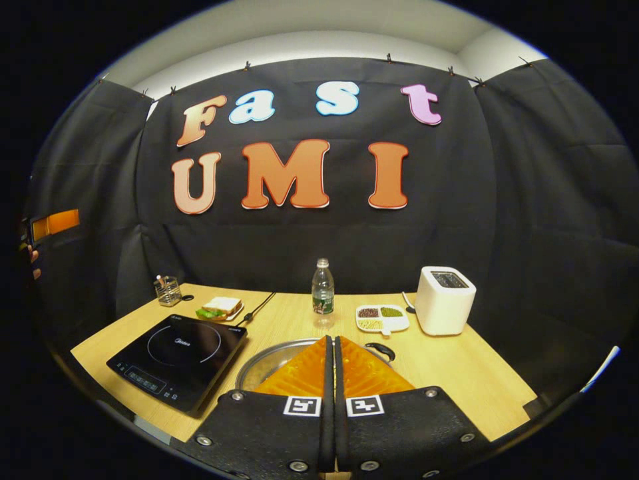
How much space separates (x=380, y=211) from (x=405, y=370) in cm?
63.2

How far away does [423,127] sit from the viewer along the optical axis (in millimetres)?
710

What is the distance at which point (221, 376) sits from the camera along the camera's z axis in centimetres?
33.6

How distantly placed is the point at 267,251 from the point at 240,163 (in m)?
0.44

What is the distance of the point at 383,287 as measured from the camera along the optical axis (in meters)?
0.84

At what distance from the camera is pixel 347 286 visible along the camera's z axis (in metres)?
0.86

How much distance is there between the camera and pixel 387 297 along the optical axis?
28.51 inches

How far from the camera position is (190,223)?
33.76 inches

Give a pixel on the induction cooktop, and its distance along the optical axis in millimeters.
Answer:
(179, 357), 321 millimeters

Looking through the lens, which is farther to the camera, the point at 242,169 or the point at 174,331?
the point at 242,169

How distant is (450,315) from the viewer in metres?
0.42

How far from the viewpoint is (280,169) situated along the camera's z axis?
80.0 centimetres

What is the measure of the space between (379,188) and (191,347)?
0.84 m

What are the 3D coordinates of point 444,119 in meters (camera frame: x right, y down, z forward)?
(0.553, -0.628, 0.689)

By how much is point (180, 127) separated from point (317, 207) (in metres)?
0.85

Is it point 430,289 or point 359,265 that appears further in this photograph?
point 359,265

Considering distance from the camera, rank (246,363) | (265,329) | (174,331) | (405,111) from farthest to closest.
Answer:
(405,111) > (265,329) > (174,331) > (246,363)

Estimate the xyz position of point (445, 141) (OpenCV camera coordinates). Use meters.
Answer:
(0.534, -0.491, 0.708)
